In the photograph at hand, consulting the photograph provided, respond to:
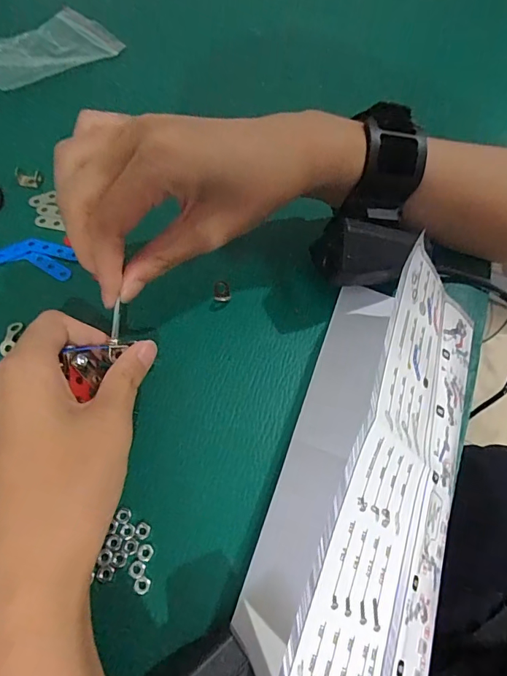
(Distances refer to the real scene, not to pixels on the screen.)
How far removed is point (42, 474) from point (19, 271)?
162mm

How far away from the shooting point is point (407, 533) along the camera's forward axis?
0.608ft

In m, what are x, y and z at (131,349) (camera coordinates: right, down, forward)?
(-0.061, 0.006, 0.214)

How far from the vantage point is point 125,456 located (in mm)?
175

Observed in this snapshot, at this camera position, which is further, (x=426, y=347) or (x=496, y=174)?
(x=496, y=174)

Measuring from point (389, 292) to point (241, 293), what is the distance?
9.6 centimetres

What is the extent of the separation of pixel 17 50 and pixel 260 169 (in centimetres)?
32.4

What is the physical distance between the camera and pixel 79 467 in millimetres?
161

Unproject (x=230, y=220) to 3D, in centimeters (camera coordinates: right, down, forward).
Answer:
(-1.1, -5.8, 21.5)

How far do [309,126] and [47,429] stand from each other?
0.198m

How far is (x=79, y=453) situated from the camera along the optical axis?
0.163 m

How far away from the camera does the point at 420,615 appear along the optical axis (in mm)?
181

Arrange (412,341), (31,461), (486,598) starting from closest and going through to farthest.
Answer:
1. (31,461)
2. (412,341)
3. (486,598)

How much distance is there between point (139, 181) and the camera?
0.184m

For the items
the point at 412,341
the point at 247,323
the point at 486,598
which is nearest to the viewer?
the point at 412,341

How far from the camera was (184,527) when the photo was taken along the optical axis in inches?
7.95

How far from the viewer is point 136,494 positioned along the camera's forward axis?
8.09 inches

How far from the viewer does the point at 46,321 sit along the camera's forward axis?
0.646 feet

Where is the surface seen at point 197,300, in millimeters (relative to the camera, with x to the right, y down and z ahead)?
(-35, -23, 269)

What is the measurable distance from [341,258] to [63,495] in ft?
0.571

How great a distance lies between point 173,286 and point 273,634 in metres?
0.193

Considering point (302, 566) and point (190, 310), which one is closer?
point (302, 566)

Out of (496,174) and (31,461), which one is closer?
(31,461)
